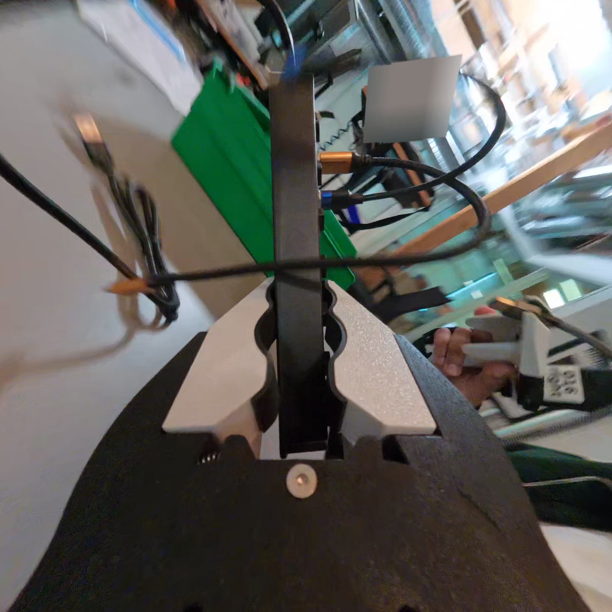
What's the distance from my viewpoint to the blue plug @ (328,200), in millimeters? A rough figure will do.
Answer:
Seen from the camera, the blue plug @ (328,200) lies at a depth of 130 mm.
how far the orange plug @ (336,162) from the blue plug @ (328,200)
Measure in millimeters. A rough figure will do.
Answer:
The orange plug @ (336,162) and the blue plug @ (328,200) are 20 mm apart.
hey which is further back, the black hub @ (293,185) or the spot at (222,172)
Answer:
Seen from the camera, of the black hub @ (293,185) and the spot at (222,172) the further one is the spot at (222,172).
